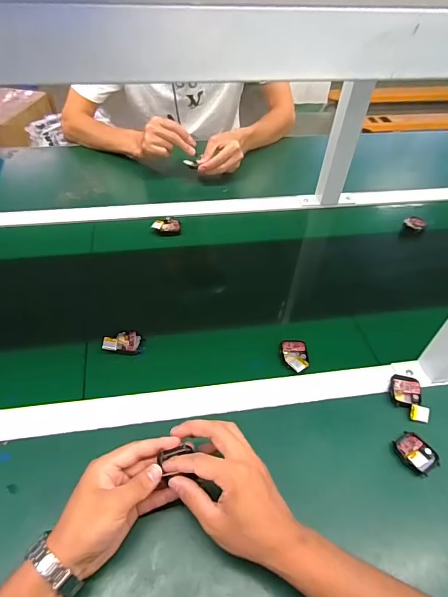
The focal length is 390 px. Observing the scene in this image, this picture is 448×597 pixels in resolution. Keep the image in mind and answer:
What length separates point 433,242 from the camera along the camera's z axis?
2.237 feet

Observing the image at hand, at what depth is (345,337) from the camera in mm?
591

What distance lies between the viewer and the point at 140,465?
381 mm

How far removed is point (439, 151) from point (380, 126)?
144.5 centimetres

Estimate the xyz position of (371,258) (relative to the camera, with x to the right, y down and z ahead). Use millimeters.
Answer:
(295, -77, 798)

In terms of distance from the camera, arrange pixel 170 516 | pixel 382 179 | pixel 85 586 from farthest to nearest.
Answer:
pixel 382 179 > pixel 170 516 > pixel 85 586

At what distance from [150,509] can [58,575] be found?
9.7cm

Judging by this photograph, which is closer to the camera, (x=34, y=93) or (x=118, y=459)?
(x=118, y=459)

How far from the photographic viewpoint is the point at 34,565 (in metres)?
0.31

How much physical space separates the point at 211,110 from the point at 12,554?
0.99m

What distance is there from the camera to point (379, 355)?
55.7 cm

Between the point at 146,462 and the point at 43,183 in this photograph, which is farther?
the point at 43,183

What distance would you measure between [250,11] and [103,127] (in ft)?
2.49

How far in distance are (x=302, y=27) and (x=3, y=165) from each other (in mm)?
818

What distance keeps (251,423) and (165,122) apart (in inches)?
24.76

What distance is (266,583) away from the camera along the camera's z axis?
1.192 feet

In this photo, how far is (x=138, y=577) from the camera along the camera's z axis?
1.169 feet

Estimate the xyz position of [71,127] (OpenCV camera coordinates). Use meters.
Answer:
(-0.358, -0.397, 0.921)

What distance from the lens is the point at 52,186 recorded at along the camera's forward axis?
855mm

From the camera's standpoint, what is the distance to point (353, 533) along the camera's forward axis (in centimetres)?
40.1

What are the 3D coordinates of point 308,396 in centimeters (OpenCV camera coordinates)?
(11.1, 12.9, 50.9)

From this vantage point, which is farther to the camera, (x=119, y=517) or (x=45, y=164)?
(x=45, y=164)

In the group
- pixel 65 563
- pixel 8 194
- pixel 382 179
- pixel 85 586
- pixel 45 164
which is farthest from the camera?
pixel 382 179
